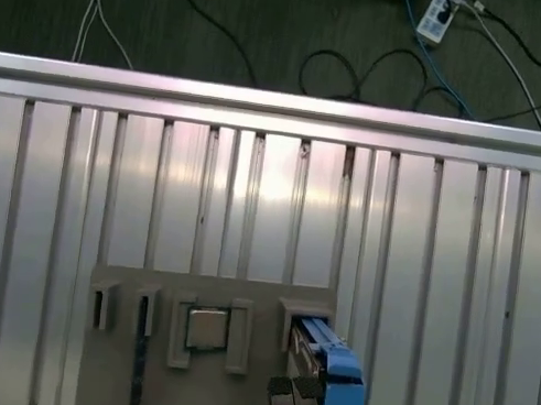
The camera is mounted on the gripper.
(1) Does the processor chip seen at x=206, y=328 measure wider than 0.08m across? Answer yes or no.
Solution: No.
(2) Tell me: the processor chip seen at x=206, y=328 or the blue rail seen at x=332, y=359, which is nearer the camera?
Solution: Closer: the blue rail
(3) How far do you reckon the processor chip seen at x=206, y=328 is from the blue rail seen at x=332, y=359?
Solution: roughly 16.0cm
